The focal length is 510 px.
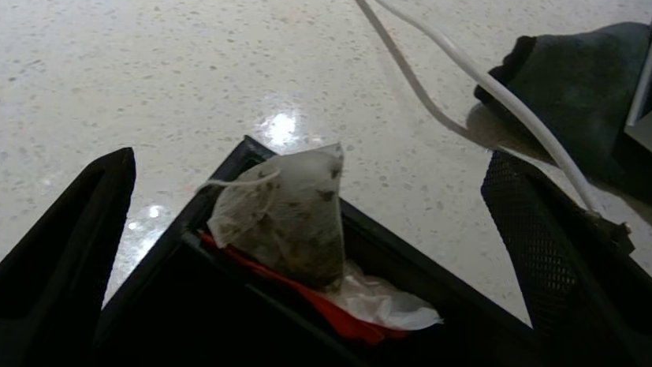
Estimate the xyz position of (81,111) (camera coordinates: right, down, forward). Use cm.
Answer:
(-13.5, -4.0, 26.9)

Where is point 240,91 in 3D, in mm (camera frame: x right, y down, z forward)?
(-52, -54, 299)

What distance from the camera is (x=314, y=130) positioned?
0.973 feet

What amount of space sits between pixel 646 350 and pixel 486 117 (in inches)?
10.58

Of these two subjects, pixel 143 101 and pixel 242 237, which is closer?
pixel 242 237

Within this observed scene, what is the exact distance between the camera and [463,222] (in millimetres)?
288

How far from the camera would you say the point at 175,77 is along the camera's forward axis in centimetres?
29.4

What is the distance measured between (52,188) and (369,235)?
0.557 ft

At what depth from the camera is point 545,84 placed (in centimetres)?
30.3

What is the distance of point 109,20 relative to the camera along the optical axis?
1.000ft

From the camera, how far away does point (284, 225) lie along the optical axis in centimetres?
14.8

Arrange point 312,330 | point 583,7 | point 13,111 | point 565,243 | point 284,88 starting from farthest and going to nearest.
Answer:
1. point 583,7
2. point 284,88
3. point 13,111
4. point 312,330
5. point 565,243

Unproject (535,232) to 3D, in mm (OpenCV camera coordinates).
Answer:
(40, 9, 104)

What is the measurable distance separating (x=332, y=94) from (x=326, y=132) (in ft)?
0.10

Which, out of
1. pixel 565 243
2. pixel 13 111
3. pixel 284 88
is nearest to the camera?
pixel 565 243

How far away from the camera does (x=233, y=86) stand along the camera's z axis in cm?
30.0

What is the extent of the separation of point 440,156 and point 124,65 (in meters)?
0.19

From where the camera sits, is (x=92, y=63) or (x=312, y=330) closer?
(x=312, y=330)

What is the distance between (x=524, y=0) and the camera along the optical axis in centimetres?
39.8

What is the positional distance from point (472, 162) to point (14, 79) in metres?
0.27

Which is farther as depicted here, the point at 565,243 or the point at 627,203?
the point at 627,203

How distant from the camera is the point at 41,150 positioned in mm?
252

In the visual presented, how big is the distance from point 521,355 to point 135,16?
283 mm
